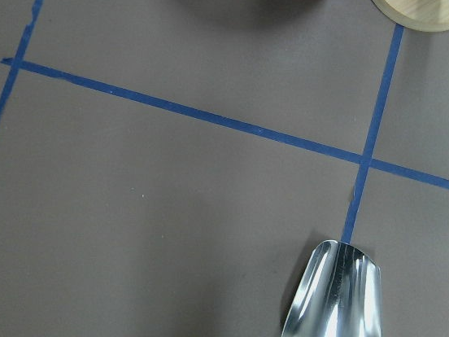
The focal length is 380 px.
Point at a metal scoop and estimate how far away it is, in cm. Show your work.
Pixel: (336, 304)
Edges: (298, 288), (380, 288)
Apparent size = 380 - 298 = 82 px
Physical size ≈ 8.4 cm
Distance = focal length · physical size / apparent size = 380 · 8.4 / 82 = 38.9 cm
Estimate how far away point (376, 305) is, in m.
0.38
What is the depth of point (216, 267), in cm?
39.5
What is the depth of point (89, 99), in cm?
41.5
